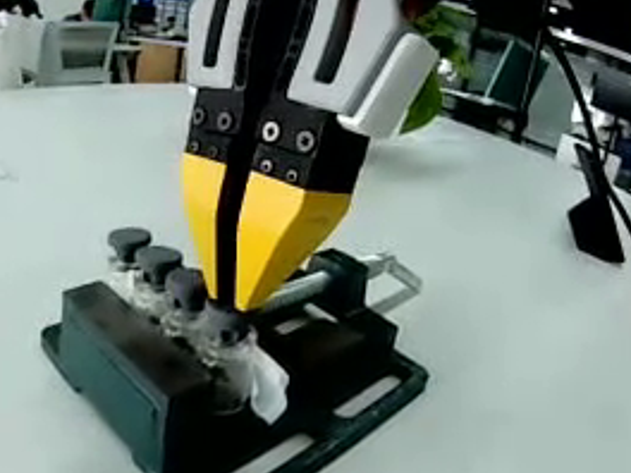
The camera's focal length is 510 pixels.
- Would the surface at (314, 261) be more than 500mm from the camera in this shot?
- No.
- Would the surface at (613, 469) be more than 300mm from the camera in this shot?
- No.
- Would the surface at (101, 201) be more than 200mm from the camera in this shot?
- Yes.
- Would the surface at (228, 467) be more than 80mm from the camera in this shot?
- Yes.
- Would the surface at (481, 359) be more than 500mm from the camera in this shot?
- No.
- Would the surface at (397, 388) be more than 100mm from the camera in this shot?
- Yes.
